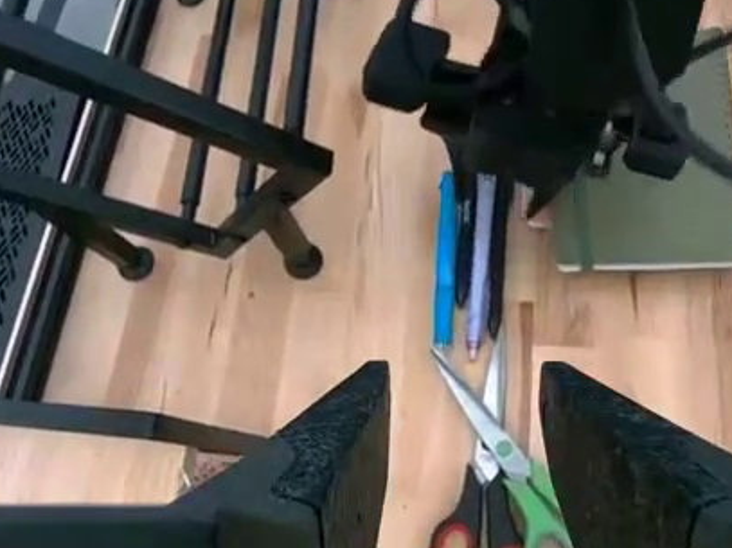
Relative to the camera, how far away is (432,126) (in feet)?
1.10

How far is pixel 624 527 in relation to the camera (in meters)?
0.07

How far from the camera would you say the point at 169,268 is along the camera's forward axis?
1.556 feet

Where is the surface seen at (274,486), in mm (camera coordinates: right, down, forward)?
(-10, 22, 62)

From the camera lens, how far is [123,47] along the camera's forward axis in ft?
1.78

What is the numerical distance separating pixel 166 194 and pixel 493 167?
11.94 inches

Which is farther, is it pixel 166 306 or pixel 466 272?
pixel 166 306

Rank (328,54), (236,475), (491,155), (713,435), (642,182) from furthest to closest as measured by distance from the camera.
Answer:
(328,54)
(642,182)
(713,435)
(491,155)
(236,475)

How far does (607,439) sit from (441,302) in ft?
1.09

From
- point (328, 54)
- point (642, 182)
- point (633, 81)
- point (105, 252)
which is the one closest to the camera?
point (633, 81)

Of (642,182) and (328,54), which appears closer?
(642,182)

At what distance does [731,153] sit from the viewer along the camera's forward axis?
1.256 ft

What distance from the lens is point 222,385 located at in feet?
1.41

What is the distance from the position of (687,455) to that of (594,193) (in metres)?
0.36

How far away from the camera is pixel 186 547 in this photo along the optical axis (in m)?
0.04

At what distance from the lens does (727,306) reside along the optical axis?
0.37m

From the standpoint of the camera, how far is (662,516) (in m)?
0.06

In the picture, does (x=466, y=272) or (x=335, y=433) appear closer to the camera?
(x=335, y=433)

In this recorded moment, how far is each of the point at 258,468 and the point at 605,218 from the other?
370mm

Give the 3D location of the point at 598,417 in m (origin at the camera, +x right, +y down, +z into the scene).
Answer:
(0.032, 0.020, 0.078)

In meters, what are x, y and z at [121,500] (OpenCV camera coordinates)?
(-0.107, 0.100, 0.262)

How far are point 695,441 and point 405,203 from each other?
390 millimetres

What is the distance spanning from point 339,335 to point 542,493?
0.17m
